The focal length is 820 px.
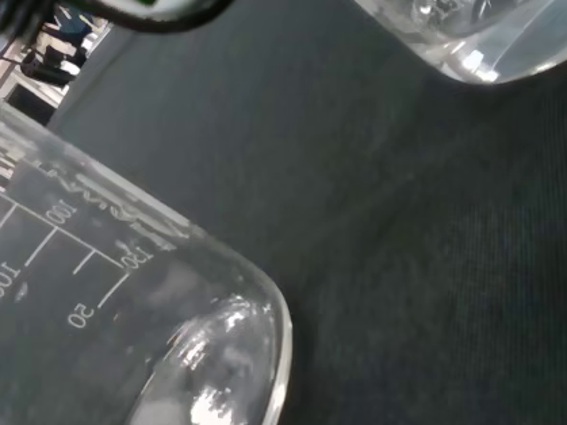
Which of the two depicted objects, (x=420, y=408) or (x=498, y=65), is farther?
(x=498, y=65)

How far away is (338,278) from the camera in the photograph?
0.137 m

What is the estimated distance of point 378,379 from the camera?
113mm

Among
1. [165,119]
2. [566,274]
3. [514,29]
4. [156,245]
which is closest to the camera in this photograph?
[566,274]

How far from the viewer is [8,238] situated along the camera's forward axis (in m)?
0.126

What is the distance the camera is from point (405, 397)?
0.106 meters

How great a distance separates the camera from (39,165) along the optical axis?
130mm

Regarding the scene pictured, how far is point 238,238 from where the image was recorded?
184 mm

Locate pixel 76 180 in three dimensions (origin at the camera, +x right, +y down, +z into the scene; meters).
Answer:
(-0.034, -0.005, 0.135)

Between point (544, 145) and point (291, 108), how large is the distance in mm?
100

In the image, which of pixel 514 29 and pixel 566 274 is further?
pixel 514 29

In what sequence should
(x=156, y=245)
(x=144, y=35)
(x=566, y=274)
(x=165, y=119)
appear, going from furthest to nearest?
(x=144, y=35), (x=165, y=119), (x=156, y=245), (x=566, y=274)

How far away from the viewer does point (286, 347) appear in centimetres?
13.5

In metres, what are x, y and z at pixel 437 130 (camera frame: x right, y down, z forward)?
(0.026, -0.014, 0.139)

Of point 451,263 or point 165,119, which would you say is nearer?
point 451,263

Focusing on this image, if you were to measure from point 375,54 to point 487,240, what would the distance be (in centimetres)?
8.1

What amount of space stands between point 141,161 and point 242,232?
0.448ft

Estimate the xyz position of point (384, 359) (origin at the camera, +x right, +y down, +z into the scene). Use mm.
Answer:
(14, 20, 114)

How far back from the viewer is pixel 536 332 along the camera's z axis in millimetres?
94

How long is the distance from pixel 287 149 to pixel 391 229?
0.210 ft

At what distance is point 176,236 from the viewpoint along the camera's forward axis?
145mm

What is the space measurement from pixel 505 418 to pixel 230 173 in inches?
5.30

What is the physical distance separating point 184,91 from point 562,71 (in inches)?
8.59
